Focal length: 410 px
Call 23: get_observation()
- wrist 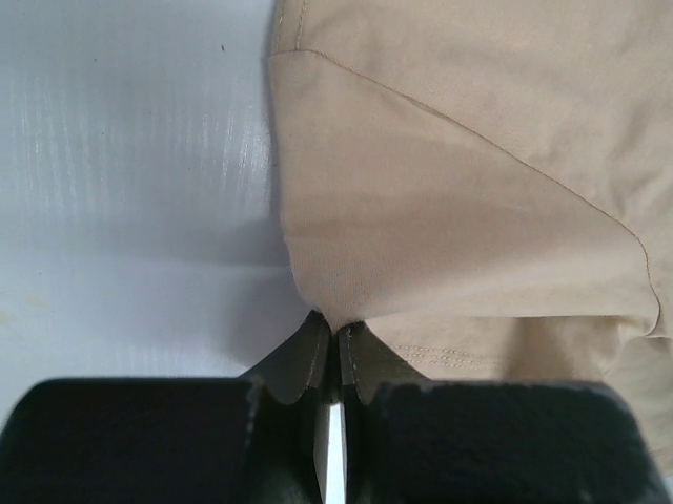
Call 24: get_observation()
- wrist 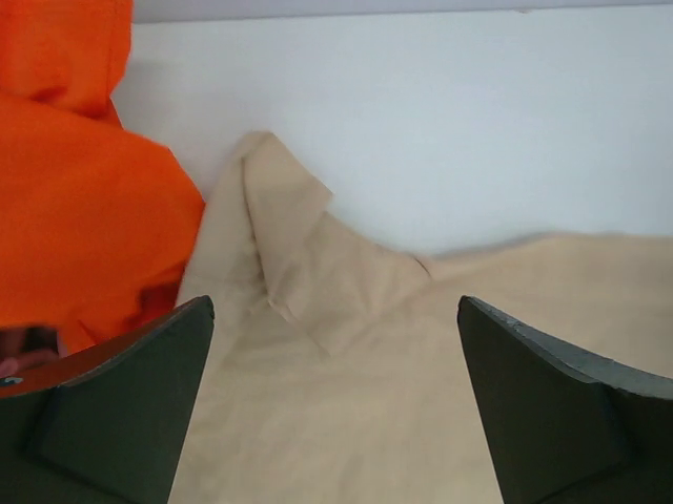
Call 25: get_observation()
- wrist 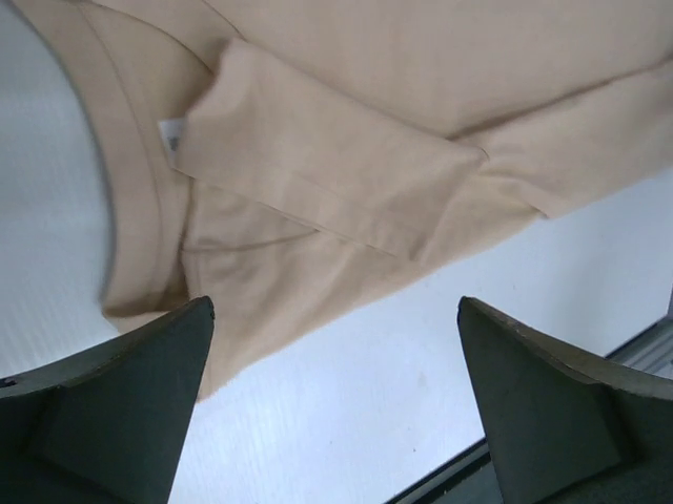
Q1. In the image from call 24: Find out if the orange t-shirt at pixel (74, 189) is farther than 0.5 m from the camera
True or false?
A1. False.

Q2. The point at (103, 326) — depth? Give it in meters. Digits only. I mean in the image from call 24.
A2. 0.235

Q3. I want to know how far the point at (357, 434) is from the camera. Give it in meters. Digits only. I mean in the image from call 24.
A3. 0.314

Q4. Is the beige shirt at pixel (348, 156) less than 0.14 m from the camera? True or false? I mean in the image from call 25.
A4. False.

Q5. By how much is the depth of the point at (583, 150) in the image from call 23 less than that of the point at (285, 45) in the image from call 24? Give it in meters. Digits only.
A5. 0.181

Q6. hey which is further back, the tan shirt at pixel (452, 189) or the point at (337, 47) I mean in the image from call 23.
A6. tan shirt at pixel (452, 189)

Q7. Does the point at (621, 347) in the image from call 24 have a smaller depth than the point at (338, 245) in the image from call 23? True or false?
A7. False.

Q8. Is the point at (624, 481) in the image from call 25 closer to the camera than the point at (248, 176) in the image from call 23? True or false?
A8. True.

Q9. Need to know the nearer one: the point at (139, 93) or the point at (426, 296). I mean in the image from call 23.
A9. point at (139, 93)

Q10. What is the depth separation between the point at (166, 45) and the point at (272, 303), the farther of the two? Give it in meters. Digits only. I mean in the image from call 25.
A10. 0.060

